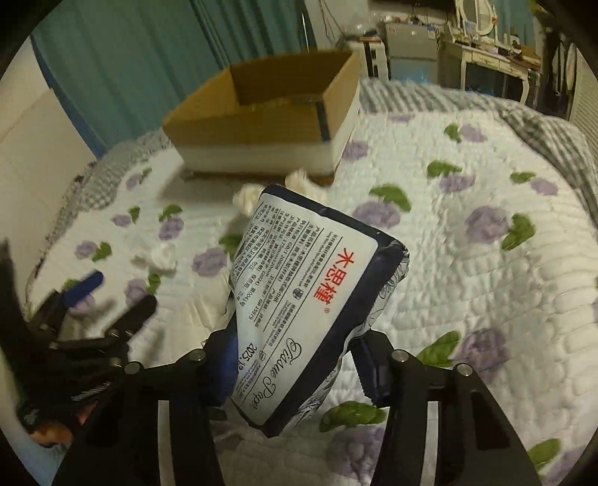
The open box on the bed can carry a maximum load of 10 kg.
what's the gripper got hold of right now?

a pack of tissue paper

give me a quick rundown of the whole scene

A black gripper is working over a bed with a white quilt patterned with purple flowers and green leaves. An open cardboard box and some crumpled white bits sit on the bed, and a second black gripper is visible at the left. Behind the bed there are curtains and a white dressing table with a mirror.

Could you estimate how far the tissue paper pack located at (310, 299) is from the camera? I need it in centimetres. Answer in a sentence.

The camera sees the tissue paper pack located at (310, 299) at a depth of 8.9 centimetres.

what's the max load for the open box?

10 kg

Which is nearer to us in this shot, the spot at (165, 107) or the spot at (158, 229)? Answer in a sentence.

Out of the spot at (165, 107) and the spot at (158, 229), closest to the camera is the spot at (158, 229).

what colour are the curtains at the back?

The curtains are teal.

